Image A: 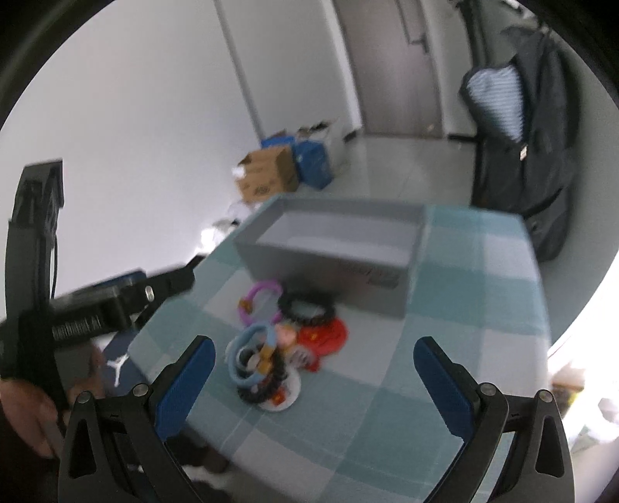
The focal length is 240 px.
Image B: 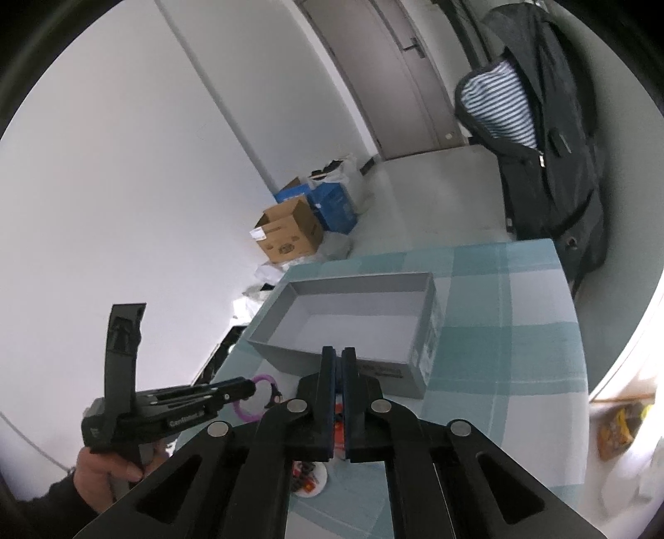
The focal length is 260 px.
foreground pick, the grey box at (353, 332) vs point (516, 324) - point (516, 324)
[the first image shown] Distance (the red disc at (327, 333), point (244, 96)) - 140.4 cm
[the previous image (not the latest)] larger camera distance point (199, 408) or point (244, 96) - point (244, 96)
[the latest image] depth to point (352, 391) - 9.4 cm
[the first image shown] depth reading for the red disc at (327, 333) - 20.1 cm
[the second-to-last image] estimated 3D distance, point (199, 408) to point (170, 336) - 11.1 cm
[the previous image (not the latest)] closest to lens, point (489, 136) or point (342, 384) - point (342, 384)
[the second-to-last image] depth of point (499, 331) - 15.8 cm
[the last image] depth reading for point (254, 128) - 120.4 cm
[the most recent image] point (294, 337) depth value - 32.3 cm
